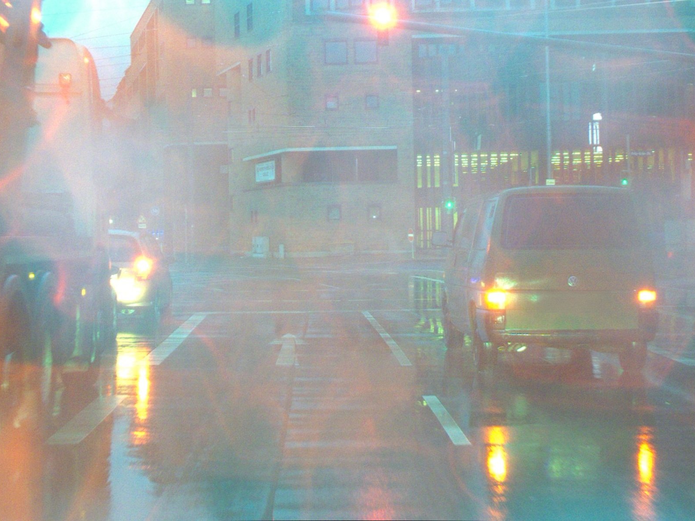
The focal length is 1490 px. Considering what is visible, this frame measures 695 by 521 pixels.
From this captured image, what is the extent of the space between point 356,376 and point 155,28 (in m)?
6.13

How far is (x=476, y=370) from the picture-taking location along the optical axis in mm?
14523

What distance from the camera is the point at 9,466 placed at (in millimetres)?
8324

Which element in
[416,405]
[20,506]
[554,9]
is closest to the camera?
[20,506]

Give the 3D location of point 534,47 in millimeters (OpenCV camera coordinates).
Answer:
(4530, -5108, 35995)

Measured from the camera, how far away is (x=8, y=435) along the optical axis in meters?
8.19

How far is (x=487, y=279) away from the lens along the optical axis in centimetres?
1454

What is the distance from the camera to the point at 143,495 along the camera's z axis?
8.63 metres

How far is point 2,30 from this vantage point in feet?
29.5

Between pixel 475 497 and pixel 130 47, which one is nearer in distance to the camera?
pixel 130 47

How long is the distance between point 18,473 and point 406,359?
22.3 feet

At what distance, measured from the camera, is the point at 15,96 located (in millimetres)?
9111

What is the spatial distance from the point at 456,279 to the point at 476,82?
22392mm

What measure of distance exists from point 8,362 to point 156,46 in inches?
86.1

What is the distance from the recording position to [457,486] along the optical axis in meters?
14.5

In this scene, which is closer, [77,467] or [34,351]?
[77,467]

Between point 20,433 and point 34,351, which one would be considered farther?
point 34,351

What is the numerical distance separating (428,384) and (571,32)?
22878mm

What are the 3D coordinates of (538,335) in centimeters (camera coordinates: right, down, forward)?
(185, 73, 1444)

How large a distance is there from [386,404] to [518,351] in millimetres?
1408

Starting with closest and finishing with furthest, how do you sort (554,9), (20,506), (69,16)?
(20,506), (69,16), (554,9)

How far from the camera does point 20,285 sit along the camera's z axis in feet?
28.6

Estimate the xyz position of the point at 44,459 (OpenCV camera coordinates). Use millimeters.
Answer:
(-1728, 1130, 8484)
